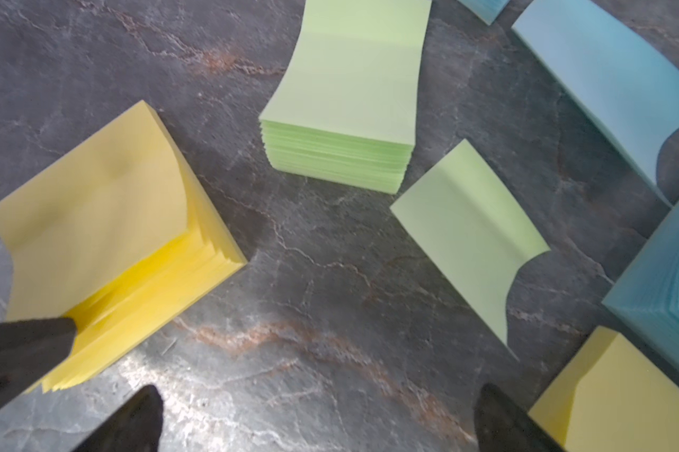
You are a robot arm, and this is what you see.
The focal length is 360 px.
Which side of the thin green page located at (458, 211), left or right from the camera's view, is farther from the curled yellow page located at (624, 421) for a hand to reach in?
left

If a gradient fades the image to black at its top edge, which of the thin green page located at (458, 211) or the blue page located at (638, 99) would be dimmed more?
the blue page

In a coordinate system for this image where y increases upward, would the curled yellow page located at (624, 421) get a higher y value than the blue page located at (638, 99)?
no

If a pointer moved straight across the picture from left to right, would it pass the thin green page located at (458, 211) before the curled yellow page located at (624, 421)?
yes

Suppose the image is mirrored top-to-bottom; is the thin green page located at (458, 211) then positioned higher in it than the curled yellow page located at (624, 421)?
no

